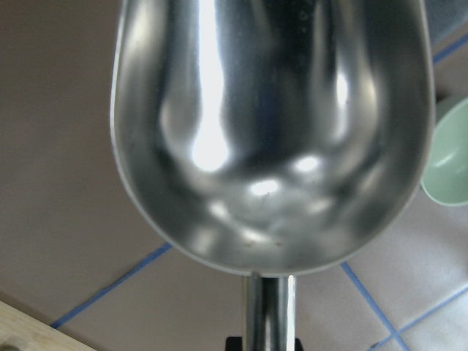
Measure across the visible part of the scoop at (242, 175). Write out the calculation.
Real size ≈ 12.9 cm
Endpoints: (121, 175), (420, 175)
Size in the image = 420 - 121 = 299 px
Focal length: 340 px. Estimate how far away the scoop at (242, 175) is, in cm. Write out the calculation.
Distance = focal length · real size / size in the image = 340 · 12.9 / 299 = 14.7 cm
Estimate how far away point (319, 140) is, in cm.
14.5
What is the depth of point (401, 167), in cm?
14.5
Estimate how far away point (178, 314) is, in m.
0.454
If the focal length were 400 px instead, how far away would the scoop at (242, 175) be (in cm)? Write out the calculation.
Distance = focal length · real size / size in the image = 400 · 12.9 / 299 = 17.3 cm
